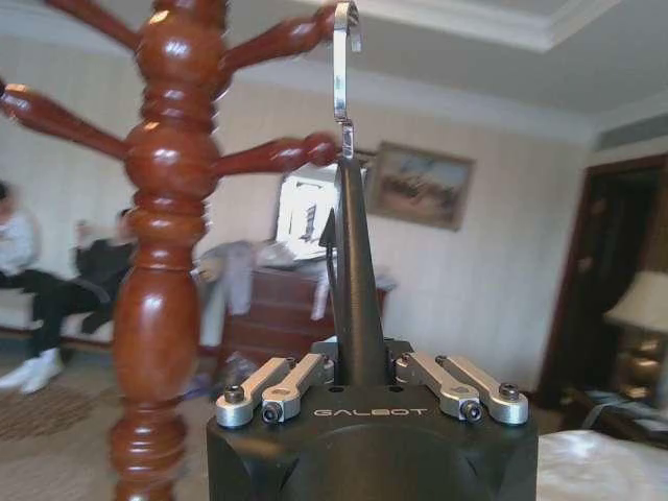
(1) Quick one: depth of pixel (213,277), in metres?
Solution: 2.740 metres.
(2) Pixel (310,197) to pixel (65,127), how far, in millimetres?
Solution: 3083 millimetres.
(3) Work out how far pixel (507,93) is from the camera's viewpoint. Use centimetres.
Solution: 324.8 centimetres.
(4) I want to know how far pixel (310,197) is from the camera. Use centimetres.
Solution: 338.4 centimetres.
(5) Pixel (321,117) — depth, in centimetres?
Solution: 336.1 centimetres.
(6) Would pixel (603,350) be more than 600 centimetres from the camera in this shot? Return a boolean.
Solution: False
